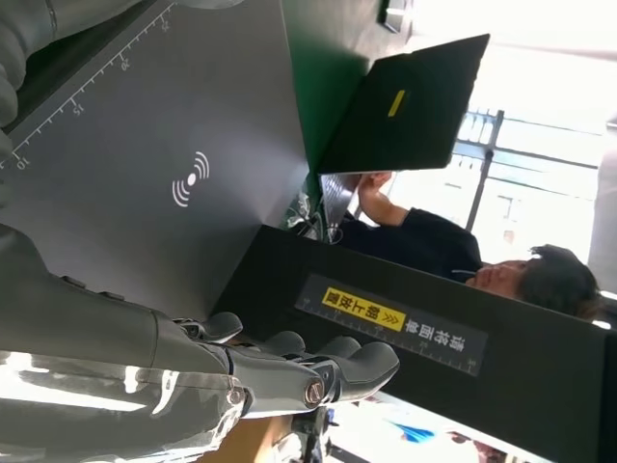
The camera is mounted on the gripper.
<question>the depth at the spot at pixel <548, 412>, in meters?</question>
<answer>0.38</answer>
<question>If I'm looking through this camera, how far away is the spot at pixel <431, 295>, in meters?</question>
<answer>0.45</answer>
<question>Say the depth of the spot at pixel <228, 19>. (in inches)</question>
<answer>15</answer>
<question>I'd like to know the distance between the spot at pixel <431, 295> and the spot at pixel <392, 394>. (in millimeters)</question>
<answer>112</answer>
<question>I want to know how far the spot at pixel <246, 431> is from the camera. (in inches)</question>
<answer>21</answer>
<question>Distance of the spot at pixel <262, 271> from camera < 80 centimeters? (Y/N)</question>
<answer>Y</answer>
